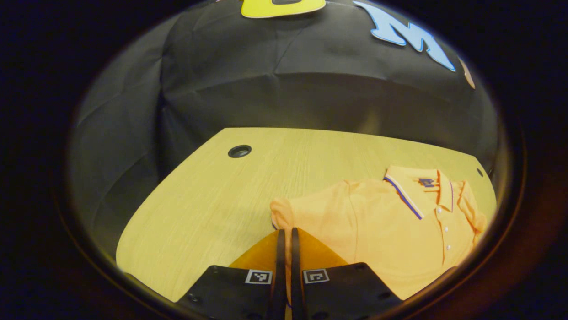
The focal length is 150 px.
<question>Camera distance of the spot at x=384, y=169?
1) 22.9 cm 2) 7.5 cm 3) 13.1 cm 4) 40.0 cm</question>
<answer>1)</answer>
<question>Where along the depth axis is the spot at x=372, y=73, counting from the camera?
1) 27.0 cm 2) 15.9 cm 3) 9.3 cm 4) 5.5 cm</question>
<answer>1)</answer>
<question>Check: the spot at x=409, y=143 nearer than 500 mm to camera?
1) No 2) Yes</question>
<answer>2)</answer>
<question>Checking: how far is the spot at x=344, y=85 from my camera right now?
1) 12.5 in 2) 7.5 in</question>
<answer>1)</answer>
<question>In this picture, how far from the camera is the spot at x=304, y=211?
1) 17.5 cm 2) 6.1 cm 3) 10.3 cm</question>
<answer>1)</answer>
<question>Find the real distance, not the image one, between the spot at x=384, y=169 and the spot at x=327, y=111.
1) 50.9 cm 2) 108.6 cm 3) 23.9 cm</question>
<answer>3)</answer>
